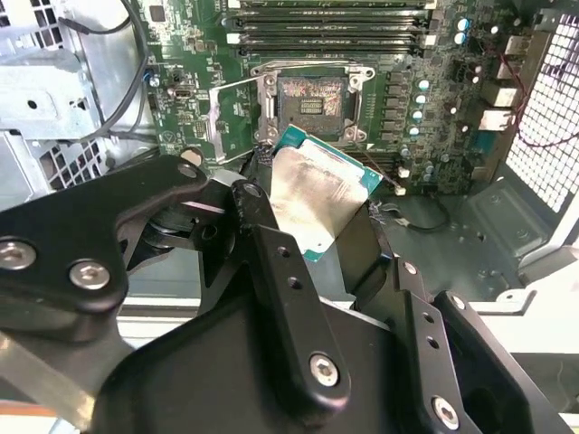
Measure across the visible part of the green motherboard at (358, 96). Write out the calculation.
True size ≈ 28.3 cm
Opposite edges: (149, 96), (479, 96)
Apparent size = 479 − 149 = 330 px
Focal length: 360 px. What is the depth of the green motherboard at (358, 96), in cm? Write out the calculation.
Distance from the camera = focal length × true size ÷ apparent size = 360 × 28.3 ÷ 330 = 30.9 cm
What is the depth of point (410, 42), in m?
0.28
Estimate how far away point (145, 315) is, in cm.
25.1
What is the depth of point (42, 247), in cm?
6.1
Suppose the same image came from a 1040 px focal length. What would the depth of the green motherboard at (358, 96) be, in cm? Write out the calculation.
Distance from the camera = focal length × true size ÷ apparent size = 1040 × 28.3 ÷ 330 = 89.2 cm
